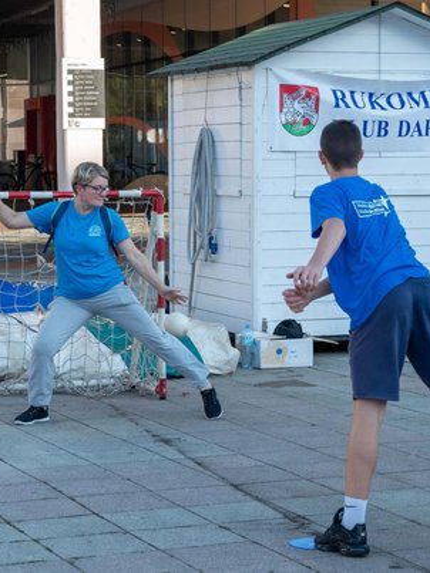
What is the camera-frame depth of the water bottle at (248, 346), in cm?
1178.1
